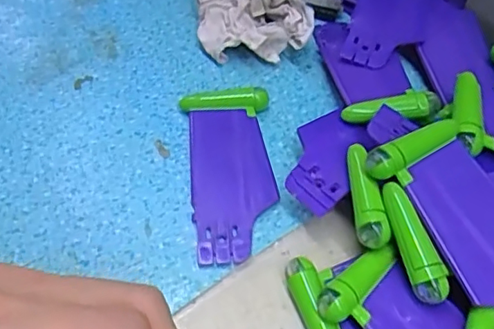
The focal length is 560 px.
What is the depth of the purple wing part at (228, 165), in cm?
25.9
